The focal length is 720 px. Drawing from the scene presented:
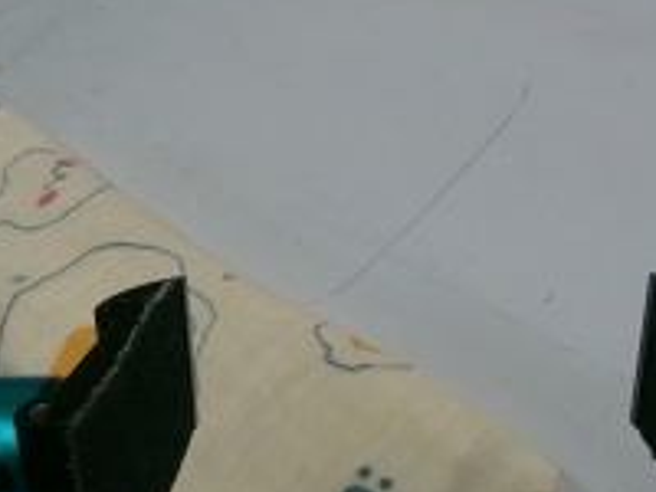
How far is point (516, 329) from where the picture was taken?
0.203 metres

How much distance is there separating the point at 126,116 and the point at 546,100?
184 mm

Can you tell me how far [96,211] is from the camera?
24.7 cm

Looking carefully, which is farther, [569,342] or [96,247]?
[96,247]

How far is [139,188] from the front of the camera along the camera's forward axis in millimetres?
293

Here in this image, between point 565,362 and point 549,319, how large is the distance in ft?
0.050

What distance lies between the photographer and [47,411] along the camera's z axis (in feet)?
0.226

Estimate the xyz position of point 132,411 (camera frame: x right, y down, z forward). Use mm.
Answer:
(-22, 19, 80)

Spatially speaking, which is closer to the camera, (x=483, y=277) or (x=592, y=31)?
(x=483, y=277)

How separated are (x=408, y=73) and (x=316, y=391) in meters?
0.168

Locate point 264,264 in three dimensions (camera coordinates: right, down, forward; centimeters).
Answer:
(-2.2, 0.7, 24.6)

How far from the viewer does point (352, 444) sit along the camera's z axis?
6.36 inches

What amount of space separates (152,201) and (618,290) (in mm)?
176

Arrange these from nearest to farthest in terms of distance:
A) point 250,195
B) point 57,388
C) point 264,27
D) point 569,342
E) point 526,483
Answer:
point 57,388 → point 526,483 → point 569,342 → point 250,195 → point 264,27

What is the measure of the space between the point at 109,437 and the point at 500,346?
5.76 inches

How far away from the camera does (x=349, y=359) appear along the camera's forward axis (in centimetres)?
18.0

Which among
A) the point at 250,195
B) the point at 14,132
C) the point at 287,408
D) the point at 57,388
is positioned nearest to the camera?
the point at 57,388

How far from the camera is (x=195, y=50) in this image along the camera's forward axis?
0.357 m

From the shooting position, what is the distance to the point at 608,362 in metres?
0.189

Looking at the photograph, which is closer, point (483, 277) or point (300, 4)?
point (483, 277)

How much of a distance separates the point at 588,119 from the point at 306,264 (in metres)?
0.112

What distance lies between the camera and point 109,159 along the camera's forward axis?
1.024 feet

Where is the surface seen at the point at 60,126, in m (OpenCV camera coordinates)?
(-0.125, -0.056, 0.340)
